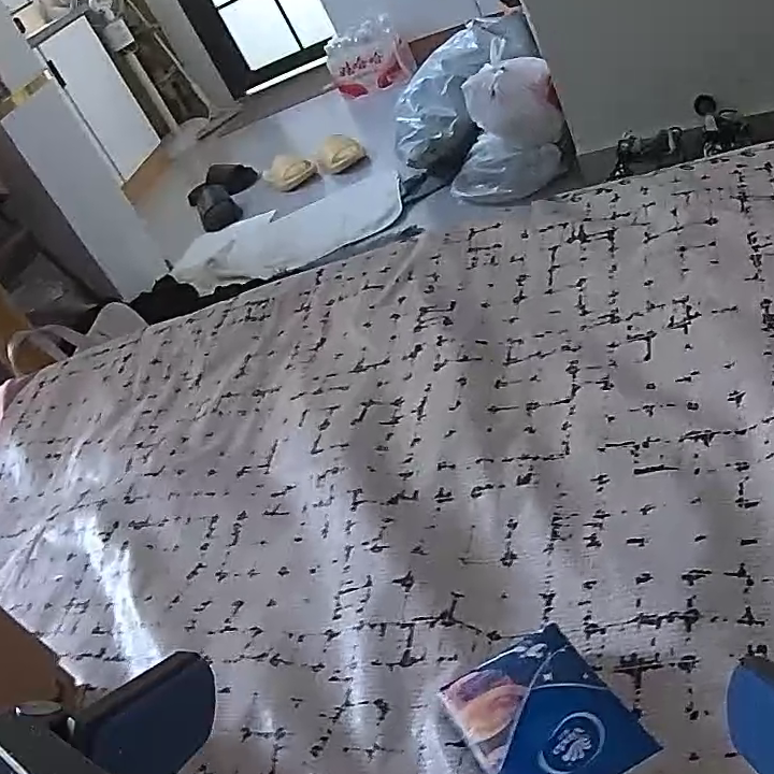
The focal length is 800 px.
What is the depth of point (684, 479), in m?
0.337
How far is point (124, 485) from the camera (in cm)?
49.9
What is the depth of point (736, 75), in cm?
125.9
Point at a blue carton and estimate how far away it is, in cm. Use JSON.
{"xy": [555, 741], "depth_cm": 25.1}
